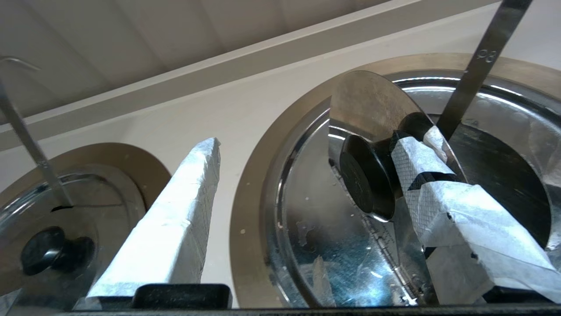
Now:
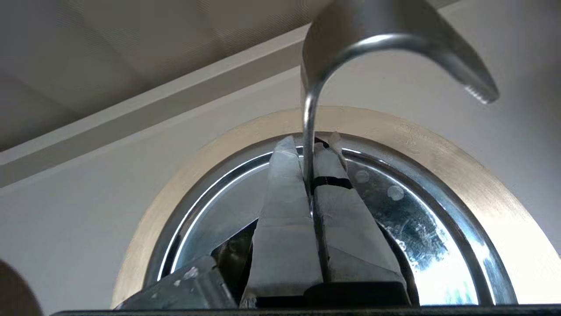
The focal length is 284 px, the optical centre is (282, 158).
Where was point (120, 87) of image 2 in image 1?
[268, 21]
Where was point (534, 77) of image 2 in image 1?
out of view
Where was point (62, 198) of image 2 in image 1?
[206, 104]
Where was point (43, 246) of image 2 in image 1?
[187, 137]
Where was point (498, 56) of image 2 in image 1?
out of view
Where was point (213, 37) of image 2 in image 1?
out of view
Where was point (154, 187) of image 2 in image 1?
[288, 98]
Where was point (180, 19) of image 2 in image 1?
out of view
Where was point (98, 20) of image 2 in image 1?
out of view
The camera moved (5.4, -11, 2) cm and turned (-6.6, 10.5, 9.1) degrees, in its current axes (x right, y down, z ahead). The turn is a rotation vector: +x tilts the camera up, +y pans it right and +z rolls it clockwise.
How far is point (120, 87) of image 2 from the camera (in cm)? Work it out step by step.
Same point in image 1: (268, 21)
Lens distortion: small
With the camera's turn undone = (268, 21) rotated by (6.6, -10.5, -9.1) degrees = (185, -19)
Parallax in y = -19 - 87 = -106 px
Pixels from centre = -19 - 158 = -177 px
Depth = (focal length * move down - pixels from centre * move ahead) / parallax = (284 * (-11) - (-177) * 2) / (-106) = (-3124 - (-354)) / (-106) = -2770 / (-106) = 26.1 cm
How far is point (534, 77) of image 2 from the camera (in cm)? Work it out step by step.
Same point in image 1: out of view, so can't triangulate
Depth by eye ≈ 21.1 cm
